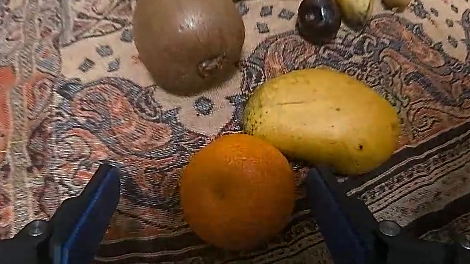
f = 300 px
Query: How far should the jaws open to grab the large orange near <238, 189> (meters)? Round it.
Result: I'd estimate 0.05 m.
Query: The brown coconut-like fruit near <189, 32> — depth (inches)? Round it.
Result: 5 in from the camera.
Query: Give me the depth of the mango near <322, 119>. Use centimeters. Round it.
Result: I'd estimate 12 cm.
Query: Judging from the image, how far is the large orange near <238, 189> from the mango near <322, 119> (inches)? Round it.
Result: Straight line: 2 in.
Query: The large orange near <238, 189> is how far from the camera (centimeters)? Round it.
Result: 10 cm or so.
